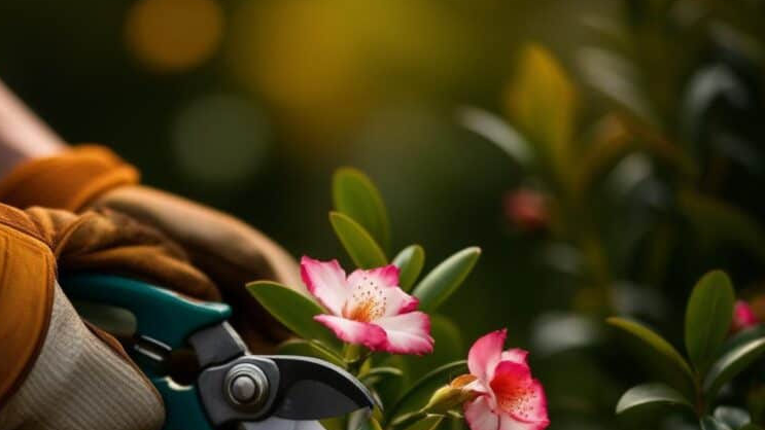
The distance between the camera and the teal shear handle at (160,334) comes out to 89 centimeters.
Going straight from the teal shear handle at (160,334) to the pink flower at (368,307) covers 13 centimeters.
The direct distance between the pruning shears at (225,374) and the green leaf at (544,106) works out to 34 centimeters.
